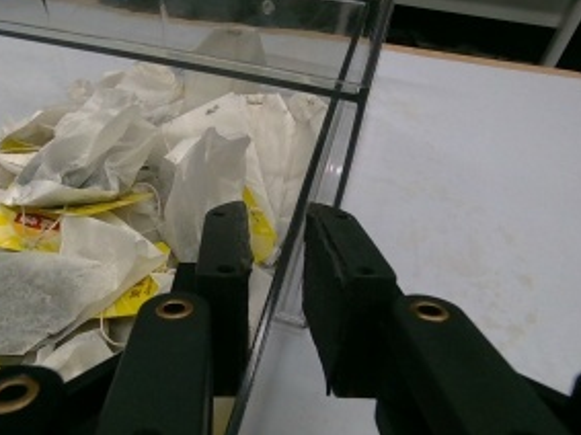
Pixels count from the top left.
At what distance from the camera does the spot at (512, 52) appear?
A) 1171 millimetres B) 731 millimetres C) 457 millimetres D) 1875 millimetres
D
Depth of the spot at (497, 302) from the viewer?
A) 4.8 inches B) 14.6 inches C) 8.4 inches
C
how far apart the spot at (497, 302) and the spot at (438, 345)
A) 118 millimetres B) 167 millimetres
B
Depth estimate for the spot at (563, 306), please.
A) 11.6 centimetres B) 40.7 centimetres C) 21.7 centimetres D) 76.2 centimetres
C
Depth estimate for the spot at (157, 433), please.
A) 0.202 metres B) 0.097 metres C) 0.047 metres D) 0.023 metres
C
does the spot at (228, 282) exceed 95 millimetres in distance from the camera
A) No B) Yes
A
